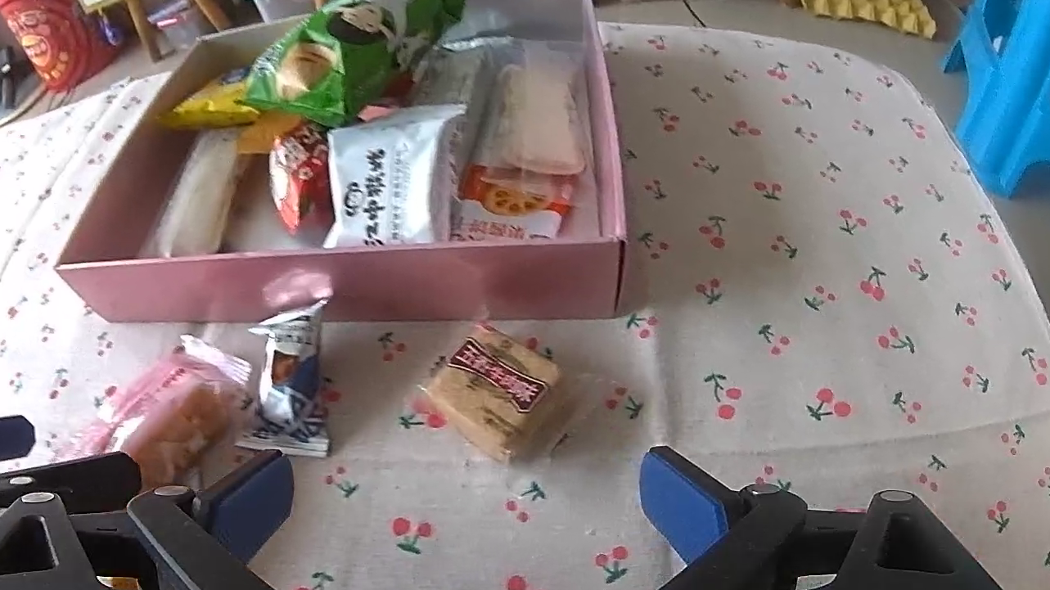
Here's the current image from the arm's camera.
Operator: Measure the width of the tan cracker pack from the image.
[1] 21 mm
[2] 46 mm
[3] 4 mm
[4] 10 mm
Robot: [2]
